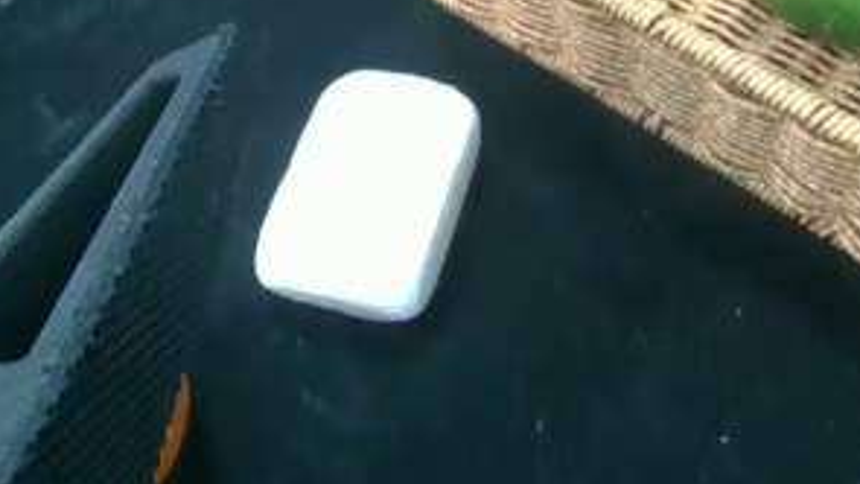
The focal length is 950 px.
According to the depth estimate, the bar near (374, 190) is 32.2cm from the camera.
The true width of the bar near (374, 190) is 6.2cm.
